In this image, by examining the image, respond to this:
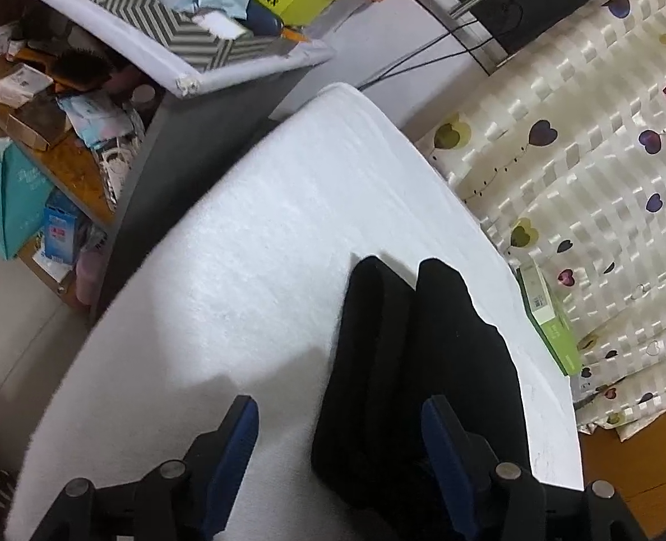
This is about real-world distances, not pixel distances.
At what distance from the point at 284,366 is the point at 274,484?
53mm

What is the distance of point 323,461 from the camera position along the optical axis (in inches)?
5.23

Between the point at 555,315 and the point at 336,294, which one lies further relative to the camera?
the point at 555,315

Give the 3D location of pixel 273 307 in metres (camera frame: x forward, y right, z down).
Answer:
(0.164, -0.029, 0.018)

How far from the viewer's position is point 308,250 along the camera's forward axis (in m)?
0.20

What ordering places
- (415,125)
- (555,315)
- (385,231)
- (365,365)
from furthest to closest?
1. (415,125)
2. (555,315)
3. (385,231)
4. (365,365)

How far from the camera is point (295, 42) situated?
0.38 meters

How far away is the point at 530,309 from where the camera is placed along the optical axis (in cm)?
54.3

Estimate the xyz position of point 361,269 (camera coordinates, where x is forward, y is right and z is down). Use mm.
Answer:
(217, 18, -1)

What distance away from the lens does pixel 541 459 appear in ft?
1.06

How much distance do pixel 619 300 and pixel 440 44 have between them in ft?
2.56

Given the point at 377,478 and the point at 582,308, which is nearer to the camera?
the point at 377,478

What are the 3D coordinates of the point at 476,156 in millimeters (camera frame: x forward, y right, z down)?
(546, 248, -206)

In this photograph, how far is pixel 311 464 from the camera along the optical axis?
0.13 meters

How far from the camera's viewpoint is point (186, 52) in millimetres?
231

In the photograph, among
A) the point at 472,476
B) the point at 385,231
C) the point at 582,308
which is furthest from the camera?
the point at 582,308

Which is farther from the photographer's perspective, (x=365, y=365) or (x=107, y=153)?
(x=107, y=153)

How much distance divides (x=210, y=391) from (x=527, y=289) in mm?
623

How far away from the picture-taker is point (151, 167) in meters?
0.34

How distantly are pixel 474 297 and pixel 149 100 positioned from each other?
22.62 inches

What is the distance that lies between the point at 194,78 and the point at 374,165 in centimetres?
19.6

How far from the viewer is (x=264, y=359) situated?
0.480 ft
